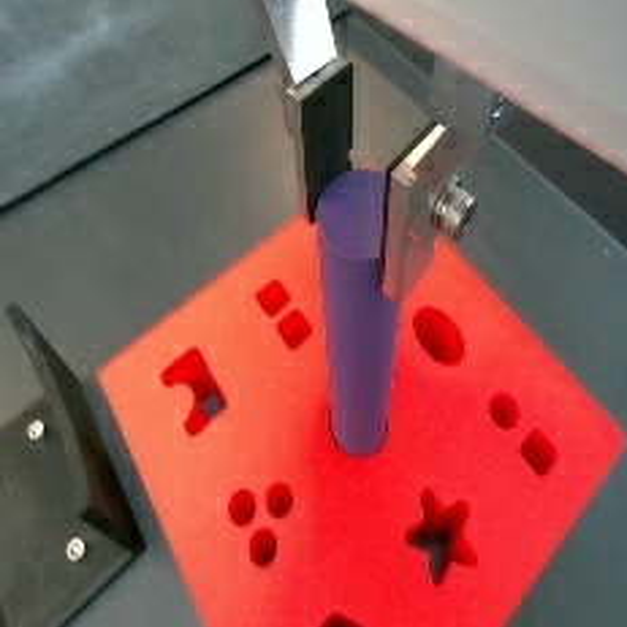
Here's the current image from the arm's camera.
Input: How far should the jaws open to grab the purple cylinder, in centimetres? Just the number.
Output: 2.7
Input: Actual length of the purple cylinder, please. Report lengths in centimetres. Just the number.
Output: 12.3
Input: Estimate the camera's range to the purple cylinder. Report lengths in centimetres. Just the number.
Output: 15.8
